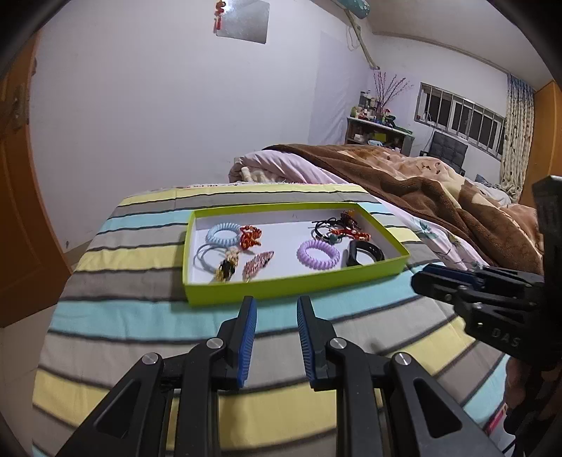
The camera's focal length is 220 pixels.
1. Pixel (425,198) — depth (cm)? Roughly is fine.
~60 cm.
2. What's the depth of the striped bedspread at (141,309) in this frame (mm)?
~188 mm.
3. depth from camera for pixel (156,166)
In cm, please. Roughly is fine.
~105 cm.
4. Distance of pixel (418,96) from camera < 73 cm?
No.
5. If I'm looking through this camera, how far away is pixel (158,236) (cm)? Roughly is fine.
~29 cm.
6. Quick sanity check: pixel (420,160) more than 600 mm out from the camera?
Yes.
